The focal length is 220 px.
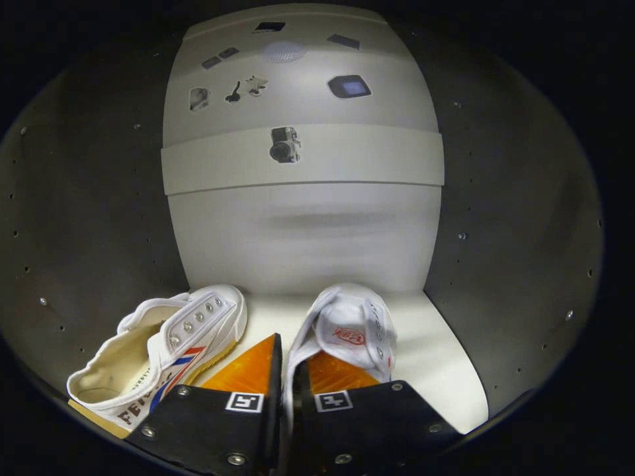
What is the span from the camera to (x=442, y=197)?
0.705ft

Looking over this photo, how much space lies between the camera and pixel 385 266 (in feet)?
0.816

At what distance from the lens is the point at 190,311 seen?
12.8cm

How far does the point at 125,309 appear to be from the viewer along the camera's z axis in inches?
5.48

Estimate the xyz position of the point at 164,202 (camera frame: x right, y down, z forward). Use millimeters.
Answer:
(-188, -54, 218)

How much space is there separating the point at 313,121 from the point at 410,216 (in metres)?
0.155

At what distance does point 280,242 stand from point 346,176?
10.9 centimetres

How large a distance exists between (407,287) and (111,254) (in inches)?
13.29

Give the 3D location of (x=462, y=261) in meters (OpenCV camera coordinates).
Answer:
(0.147, 0.024, 0.181)

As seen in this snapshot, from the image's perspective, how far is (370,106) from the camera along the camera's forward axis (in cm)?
18.9

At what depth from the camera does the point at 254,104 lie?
0.620 feet

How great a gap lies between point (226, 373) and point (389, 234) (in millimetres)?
214

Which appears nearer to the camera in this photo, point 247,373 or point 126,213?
point 247,373

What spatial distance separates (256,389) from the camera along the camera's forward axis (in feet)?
0.233

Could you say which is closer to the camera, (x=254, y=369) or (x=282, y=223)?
(x=254, y=369)

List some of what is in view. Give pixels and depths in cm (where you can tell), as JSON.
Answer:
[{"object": "light shelf floor", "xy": [438, 370], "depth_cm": 13.4}, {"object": "shoe cabinet", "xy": [74, 218]}]

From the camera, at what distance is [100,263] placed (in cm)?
11.7

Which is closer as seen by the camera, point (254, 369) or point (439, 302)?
point (254, 369)
